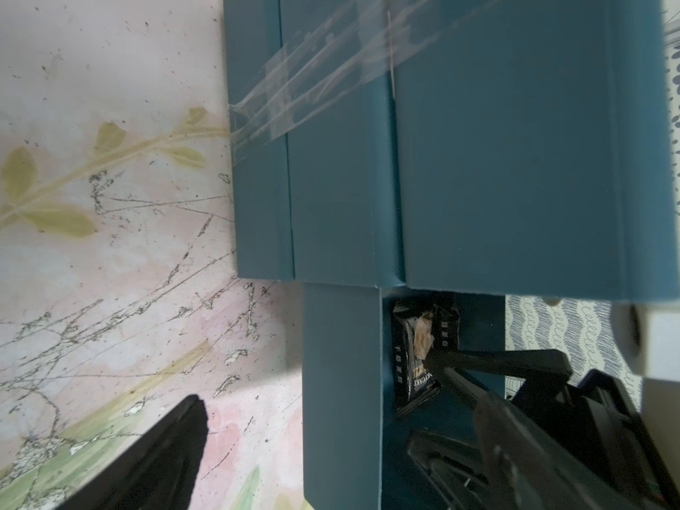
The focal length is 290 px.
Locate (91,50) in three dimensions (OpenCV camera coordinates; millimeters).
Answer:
(-147, -114, 168)

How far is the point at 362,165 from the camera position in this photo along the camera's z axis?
120 mm

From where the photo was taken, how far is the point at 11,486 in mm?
144

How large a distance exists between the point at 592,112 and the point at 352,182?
0.260ft

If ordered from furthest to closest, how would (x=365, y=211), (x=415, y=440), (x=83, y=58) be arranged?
1. (x=83, y=58)
2. (x=415, y=440)
3. (x=365, y=211)

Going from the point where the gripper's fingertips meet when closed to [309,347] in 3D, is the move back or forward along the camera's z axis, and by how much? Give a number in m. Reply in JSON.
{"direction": "forward", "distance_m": 0.067}

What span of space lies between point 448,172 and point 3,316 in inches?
8.48

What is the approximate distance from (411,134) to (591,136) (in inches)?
2.12

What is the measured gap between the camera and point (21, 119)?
14.7cm

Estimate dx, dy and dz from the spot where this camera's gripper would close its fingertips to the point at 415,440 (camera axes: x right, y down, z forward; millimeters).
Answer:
(36, 38, 47)

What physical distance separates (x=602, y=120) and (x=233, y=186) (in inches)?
8.43

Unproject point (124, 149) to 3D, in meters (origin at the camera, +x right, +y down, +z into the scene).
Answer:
(-0.134, -0.061, 0.177)

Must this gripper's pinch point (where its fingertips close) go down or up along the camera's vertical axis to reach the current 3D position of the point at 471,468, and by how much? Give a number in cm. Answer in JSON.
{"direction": "down", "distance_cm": 4.3}

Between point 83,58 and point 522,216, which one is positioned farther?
point 83,58

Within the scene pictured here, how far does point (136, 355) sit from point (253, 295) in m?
0.08

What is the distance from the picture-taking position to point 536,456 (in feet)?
0.23

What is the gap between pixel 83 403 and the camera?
16.3 cm

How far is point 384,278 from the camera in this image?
0.389 feet

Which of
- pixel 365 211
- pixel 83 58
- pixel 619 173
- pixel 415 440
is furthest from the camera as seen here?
pixel 83 58

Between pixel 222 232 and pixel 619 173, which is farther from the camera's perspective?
pixel 222 232

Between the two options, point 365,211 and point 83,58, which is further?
point 83,58

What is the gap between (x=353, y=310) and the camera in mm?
135

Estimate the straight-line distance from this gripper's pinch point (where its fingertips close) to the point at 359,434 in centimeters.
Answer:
5.2

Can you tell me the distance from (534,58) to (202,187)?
203 mm

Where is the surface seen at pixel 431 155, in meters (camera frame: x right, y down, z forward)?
(0.033, -0.034, 0.103)

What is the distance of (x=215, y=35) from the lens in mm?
218

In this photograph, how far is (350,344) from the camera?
0.455ft
